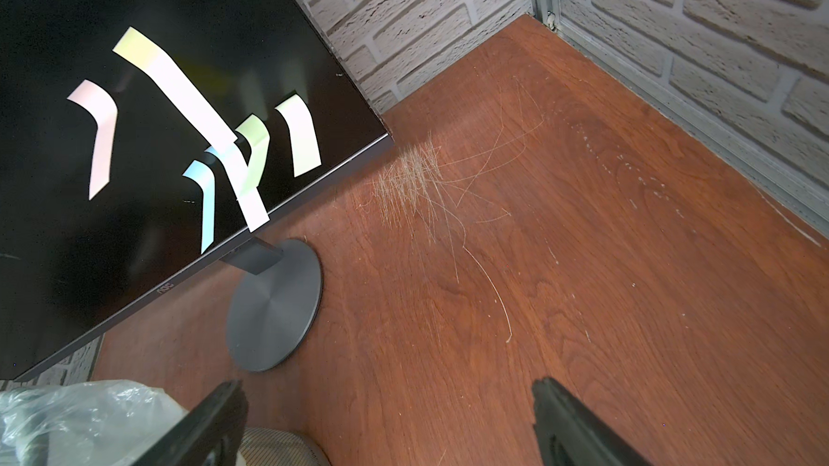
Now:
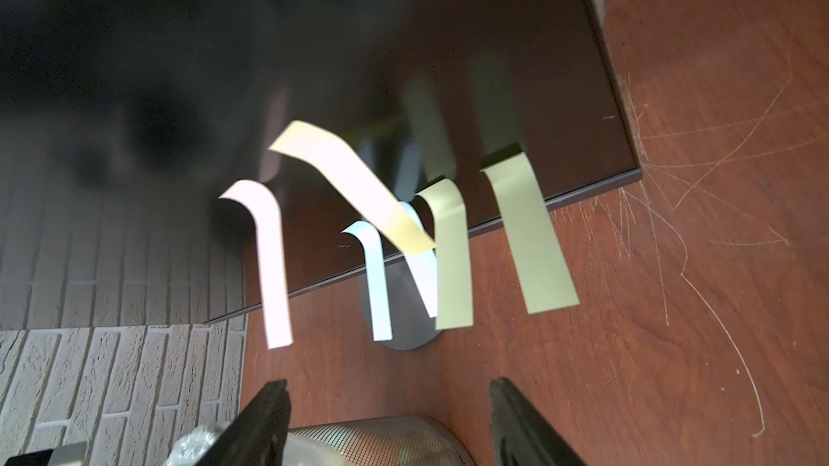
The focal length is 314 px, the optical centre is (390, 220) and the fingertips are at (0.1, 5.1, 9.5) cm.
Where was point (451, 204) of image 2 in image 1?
[260, 137]
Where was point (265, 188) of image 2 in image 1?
[109, 95]
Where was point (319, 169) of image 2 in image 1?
[153, 80]
